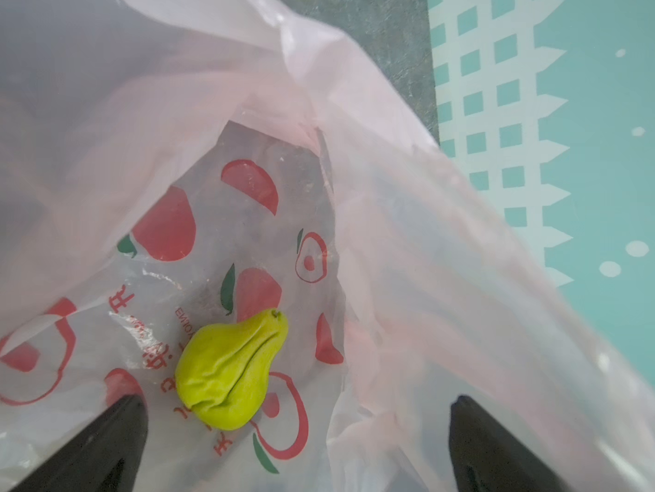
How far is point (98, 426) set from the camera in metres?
0.073

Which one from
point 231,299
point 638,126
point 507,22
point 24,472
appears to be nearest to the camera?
point 24,472

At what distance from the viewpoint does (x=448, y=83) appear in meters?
0.557

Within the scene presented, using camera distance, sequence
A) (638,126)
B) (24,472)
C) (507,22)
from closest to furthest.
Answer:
1. (24,472)
2. (638,126)
3. (507,22)

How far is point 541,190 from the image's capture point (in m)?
0.506

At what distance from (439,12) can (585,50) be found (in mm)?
223

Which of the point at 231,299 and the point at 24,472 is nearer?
the point at 24,472

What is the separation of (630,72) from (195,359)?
1.889 ft

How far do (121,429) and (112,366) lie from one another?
139 millimetres

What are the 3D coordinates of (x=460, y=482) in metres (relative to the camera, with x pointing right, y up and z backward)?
(0.036, -0.062, -0.093)

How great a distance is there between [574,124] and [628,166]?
80mm

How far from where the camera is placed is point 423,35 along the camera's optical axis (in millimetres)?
497

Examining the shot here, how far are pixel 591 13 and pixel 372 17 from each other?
0.280 m

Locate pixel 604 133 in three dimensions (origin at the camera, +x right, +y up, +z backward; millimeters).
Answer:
(361, 139, -448)

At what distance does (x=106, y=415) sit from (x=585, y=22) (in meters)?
0.614

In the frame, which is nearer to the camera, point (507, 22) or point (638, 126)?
point (638, 126)

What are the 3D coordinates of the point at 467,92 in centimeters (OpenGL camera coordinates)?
(23.0, 24.0, -54.1)

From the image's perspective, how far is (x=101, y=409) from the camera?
18.1 cm

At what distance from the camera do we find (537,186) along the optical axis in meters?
0.506

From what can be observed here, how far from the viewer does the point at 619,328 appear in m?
0.485

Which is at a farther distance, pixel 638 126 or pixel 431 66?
pixel 431 66

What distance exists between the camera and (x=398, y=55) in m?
0.444

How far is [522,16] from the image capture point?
473 millimetres
